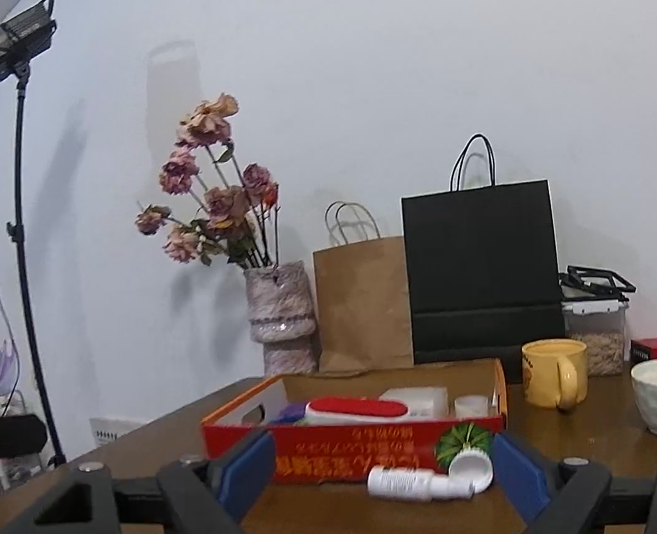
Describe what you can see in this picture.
A red cardboard box holding several items sits on a brown table, with a white tube lying in front of it and blue-padded gripper fingers at the bottom of the view. Behind the box are a vase of faded pink flowers, a brown paper bag, a black bag and a yellow mug. A light on a black stand is at the left, against a plain white wall.
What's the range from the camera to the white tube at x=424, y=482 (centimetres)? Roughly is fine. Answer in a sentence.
The range from the camera to the white tube at x=424, y=482 is 37 cm.
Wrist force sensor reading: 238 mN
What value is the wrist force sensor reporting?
The wrist force sensor is reporting 238 mN.
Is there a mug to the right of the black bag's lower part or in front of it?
Yes, there is.
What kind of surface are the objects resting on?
They are resting on a brown tabletop.
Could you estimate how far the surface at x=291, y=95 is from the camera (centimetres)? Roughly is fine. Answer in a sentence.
The surface at x=291, y=95 is at a depth of 98 cm.
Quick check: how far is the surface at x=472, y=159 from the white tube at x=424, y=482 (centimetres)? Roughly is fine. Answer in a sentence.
A string stretched from the surface at x=472, y=159 to the white tube at x=424, y=482 would measure 62 cm.
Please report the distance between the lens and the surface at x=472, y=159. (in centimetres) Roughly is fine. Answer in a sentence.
The range from the camera to the surface at x=472, y=159 is 81 cm.
